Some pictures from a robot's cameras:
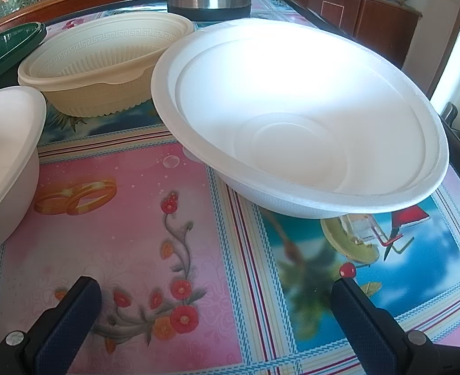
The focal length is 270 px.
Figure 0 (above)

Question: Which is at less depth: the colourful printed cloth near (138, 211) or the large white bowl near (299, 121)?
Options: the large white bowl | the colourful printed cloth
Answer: the colourful printed cloth

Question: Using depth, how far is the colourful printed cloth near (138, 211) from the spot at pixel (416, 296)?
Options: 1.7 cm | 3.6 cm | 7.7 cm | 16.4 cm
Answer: 16.4 cm

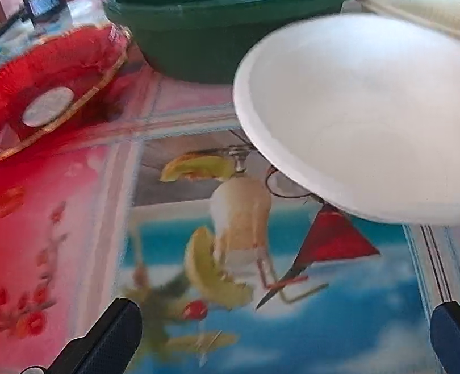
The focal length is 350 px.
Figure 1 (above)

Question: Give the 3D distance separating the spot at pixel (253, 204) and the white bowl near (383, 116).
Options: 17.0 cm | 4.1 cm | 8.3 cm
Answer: 8.3 cm

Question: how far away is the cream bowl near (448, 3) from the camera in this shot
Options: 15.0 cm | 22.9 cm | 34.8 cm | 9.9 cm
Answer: 22.9 cm

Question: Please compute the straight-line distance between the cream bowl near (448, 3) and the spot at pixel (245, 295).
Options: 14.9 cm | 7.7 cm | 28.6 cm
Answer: 28.6 cm

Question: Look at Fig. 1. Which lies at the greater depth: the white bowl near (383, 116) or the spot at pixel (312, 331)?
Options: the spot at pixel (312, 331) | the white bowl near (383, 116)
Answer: the white bowl near (383, 116)

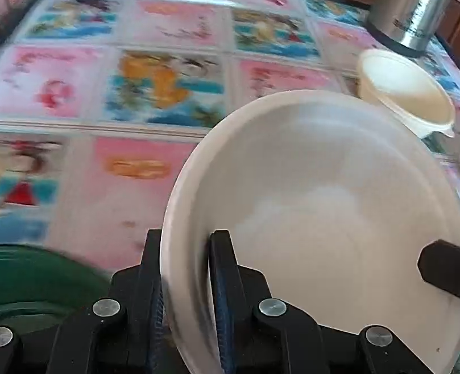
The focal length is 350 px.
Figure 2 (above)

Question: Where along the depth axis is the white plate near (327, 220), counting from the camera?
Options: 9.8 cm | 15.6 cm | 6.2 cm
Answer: 15.6 cm

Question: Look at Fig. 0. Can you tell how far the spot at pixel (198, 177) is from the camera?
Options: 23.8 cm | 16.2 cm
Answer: 16.2 cm

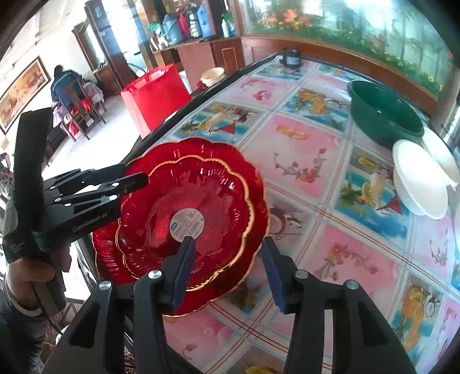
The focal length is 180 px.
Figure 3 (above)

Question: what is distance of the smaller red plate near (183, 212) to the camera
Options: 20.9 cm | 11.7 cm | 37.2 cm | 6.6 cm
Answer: 20.9 cm

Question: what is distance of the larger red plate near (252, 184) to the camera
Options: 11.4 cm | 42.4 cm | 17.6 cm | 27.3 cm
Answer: 17.6 cm

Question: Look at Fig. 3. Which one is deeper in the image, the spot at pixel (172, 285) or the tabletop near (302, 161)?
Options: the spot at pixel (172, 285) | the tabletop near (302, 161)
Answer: the tabletop near (302, 161)

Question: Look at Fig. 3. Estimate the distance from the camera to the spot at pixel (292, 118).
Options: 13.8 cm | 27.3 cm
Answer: 27.3 cm

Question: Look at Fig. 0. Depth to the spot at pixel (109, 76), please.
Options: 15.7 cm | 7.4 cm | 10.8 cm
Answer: 15.7 cm

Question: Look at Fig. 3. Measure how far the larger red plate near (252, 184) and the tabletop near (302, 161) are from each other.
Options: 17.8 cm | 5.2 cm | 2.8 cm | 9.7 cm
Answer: 9.7 cm

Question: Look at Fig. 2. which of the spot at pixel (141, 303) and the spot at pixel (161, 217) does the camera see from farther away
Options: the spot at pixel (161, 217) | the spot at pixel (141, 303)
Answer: the spot at pixel (161, 217)

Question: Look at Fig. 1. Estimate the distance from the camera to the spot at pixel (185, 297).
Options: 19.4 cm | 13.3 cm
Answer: 13.3 cm

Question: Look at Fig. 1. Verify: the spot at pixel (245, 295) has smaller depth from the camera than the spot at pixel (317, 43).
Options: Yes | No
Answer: Yes

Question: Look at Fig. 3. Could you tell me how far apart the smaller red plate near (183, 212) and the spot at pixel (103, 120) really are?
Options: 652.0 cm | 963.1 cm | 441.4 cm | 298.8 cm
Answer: 298.8 cm

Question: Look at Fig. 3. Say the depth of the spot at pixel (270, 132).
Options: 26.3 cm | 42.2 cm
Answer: 26.3 cm

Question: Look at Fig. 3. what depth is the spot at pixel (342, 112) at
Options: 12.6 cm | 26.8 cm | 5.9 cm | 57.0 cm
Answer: 26.8 cm

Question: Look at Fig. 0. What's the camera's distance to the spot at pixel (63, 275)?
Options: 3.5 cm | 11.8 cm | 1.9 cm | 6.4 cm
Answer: 11.8 cm

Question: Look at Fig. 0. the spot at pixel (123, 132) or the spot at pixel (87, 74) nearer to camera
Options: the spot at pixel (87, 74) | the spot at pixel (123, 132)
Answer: the spot at pixel (87, 74)

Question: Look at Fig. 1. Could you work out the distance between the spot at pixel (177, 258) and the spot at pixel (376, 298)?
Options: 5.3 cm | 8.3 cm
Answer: 8.3 cm

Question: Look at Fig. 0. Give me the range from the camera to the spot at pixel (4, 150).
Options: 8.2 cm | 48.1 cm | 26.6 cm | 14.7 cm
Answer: 14.7 cm

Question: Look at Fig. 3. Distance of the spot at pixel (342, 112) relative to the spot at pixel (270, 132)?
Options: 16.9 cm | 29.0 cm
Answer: 16.9 cm

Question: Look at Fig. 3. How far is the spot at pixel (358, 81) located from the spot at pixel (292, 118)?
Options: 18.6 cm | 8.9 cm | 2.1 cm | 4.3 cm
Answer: 18.6 cm

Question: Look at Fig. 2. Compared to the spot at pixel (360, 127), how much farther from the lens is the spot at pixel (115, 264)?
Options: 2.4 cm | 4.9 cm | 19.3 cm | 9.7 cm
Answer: 9.7 cm

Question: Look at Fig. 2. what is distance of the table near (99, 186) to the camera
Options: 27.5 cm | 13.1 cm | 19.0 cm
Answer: 27.5 cm

